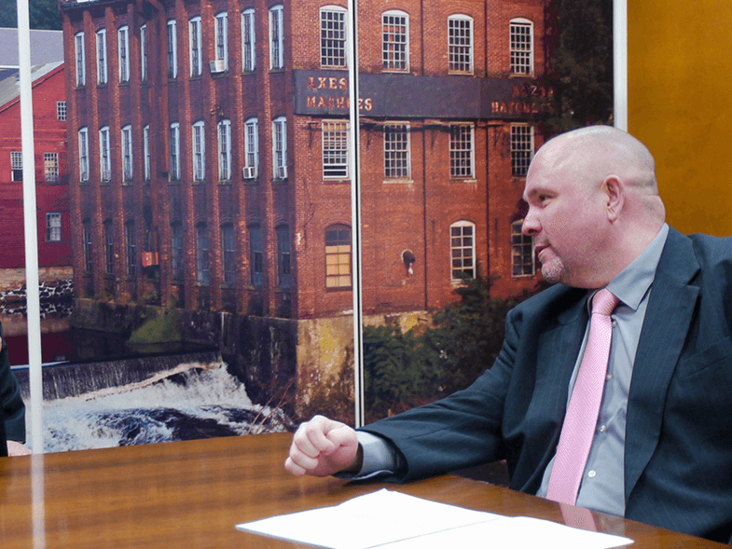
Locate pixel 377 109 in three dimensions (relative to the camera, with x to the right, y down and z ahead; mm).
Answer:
(48, -738, 4455)

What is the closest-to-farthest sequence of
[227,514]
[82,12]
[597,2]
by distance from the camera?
[227,514] < [82,12] < [597,2]

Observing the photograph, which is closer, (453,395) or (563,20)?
(453,395)

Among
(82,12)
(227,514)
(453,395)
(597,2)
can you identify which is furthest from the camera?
(597,2)

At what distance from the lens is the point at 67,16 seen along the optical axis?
12.8 feet

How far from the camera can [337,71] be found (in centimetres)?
438

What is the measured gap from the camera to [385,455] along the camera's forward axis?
4.90 ft

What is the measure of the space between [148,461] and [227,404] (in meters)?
2.62

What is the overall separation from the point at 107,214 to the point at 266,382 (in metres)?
1.00

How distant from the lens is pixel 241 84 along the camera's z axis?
4.23 meters

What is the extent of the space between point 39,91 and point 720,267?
295 cm

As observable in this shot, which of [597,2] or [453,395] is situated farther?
[597,2]

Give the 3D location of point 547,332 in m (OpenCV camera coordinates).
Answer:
(0.33, 0.11, 1.82)

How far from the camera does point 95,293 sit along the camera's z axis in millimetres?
4006

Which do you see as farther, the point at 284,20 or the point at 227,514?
the point at 284,20

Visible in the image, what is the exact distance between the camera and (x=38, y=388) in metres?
3.83

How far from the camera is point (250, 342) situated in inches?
169

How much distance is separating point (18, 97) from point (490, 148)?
2181 millimetres

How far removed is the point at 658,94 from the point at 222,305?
211 cm

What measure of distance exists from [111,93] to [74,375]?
1176 millimetres

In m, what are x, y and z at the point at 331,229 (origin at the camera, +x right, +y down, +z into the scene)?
(-0.16, -0.20, 4.42)

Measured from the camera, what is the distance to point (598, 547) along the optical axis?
1.10 m

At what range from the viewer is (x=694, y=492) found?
5.01ft
